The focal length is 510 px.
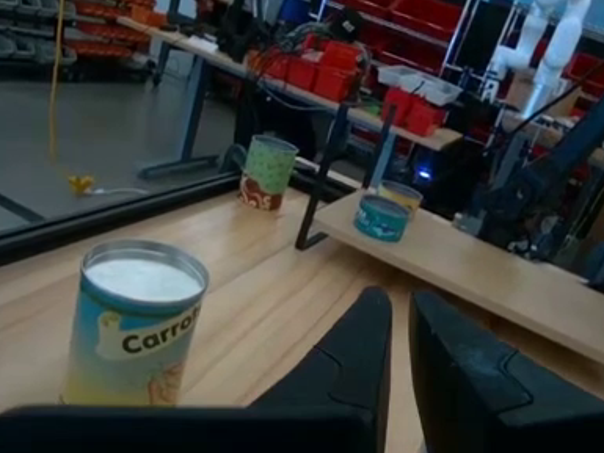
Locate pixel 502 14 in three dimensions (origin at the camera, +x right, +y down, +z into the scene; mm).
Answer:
(1672, -1765, 4047)

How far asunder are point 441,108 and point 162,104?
9.484ft

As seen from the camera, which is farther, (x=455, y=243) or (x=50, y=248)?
(x=455, y=243)

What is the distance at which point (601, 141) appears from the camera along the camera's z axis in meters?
0.63

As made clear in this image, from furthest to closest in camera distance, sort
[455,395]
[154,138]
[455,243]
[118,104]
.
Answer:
[118,104] > [154,138] > [455,243] > [455,395]

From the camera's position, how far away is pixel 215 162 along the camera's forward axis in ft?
11.22

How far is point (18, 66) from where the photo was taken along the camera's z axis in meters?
3.84

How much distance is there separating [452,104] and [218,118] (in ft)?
7.44

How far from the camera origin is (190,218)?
0.61 metres

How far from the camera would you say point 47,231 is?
0.46 m

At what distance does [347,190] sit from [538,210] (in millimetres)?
308

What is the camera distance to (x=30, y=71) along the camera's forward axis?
12.886ft

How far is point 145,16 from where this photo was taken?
2904 millimetres

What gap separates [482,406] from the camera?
0.199 ft

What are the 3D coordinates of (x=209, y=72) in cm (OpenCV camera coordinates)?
(-54.5, -92.5, 313.7)

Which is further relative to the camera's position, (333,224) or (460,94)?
(460,94)

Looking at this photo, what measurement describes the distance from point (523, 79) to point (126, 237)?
6.712 ft

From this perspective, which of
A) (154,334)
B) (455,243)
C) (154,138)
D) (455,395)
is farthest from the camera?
(154,138)

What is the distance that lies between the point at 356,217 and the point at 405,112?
173.1 centimetres

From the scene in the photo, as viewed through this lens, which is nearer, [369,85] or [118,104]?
[369,85]

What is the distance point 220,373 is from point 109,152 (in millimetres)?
3024

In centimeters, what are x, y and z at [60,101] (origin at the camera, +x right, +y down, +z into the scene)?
(-166.8, -87.6, 374.3)

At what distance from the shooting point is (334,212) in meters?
0.64
